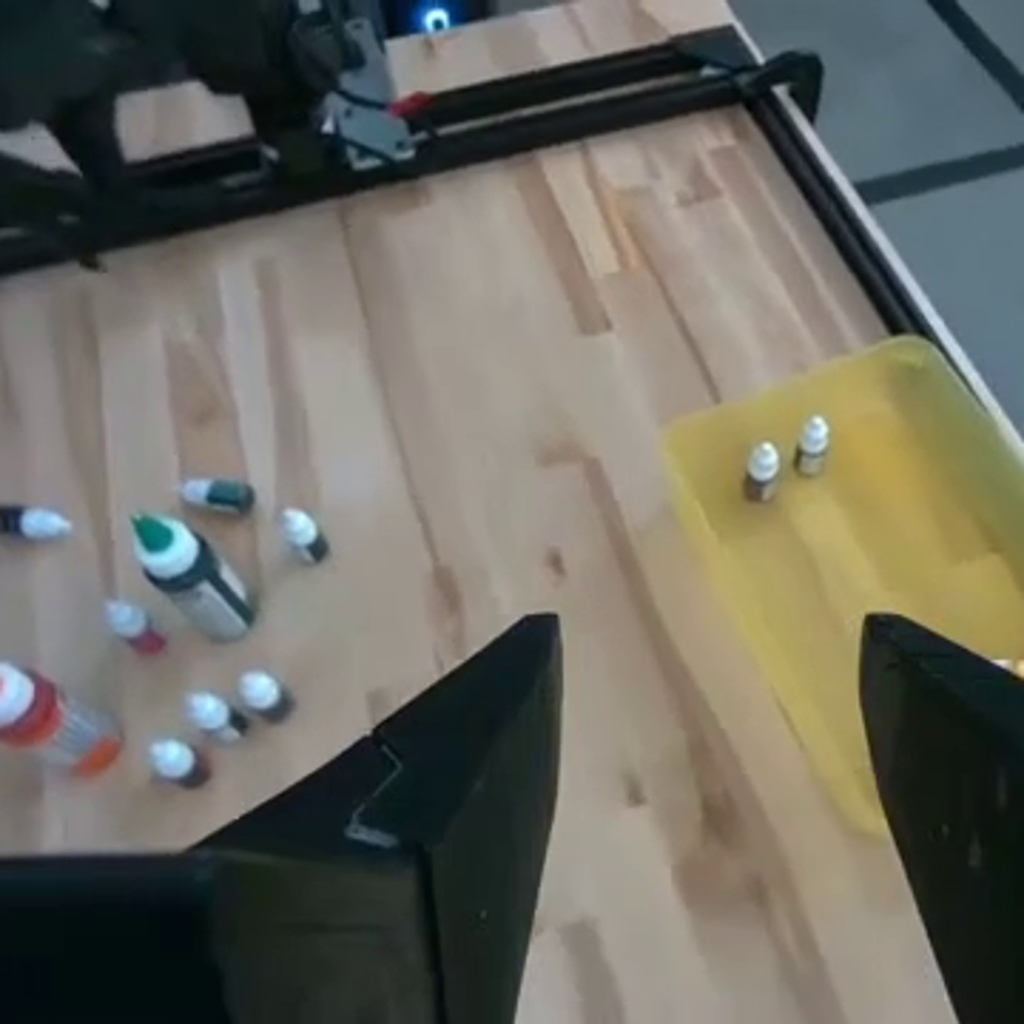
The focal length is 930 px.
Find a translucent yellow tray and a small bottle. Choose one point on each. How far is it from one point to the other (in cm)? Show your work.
Translucent yellow tray: at (928, 536), depth ≈ 58.0 cm
Small bottle: at (38, 721), depth ≈ 44.8 cm
Gap across the image ≈ 48.1 cm
Depth gap = 58.0 - 44.8 = 13.2 cm
Total distance = √(gap across the image² + depth gap²) = √(48.1² + 13.2²) = 49.9 cm
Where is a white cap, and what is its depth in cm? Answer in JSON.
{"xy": [172, 755], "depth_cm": 47.2}
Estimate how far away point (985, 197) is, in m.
1.966
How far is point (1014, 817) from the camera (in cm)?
7.8
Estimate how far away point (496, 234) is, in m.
0.713
